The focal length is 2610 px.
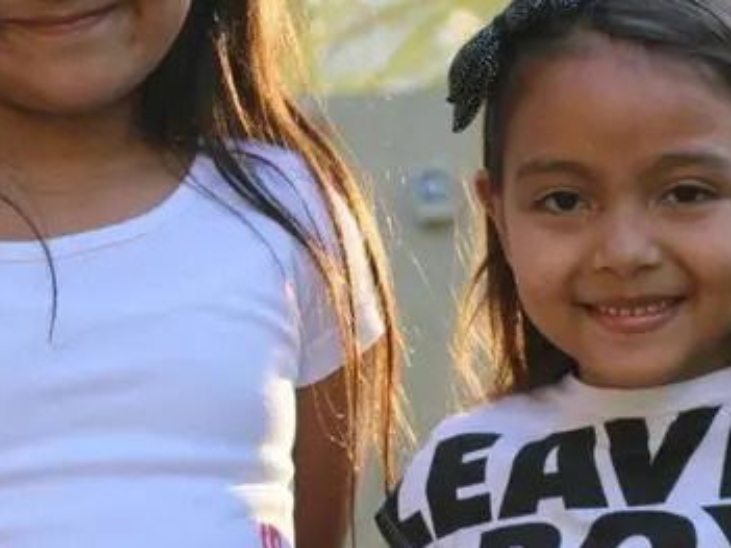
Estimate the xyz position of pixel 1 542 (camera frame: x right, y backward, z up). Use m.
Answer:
(-0.28, -2.05, -0.21)

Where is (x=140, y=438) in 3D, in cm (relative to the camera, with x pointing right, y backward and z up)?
(-18, -210, -13)

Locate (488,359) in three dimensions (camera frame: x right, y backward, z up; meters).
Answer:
(0.12, -2.47, -0.08)

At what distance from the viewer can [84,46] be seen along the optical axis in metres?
2.16

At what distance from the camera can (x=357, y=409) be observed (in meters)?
2.35

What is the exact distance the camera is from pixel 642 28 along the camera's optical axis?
2178 millimetres

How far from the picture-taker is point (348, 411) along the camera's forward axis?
2.34 metres

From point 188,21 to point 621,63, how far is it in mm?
437

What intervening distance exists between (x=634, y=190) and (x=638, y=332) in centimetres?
12

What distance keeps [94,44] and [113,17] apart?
0.10 ft

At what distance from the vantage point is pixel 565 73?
7.15ft

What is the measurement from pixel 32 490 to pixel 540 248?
0.46 metres

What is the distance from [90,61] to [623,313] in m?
0.49

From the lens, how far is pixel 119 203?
7.27 ft

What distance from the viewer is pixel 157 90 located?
2.34 m

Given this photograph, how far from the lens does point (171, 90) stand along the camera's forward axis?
7.72 ft

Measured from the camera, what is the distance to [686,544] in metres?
2.14

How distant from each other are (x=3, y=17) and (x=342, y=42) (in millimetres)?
8923
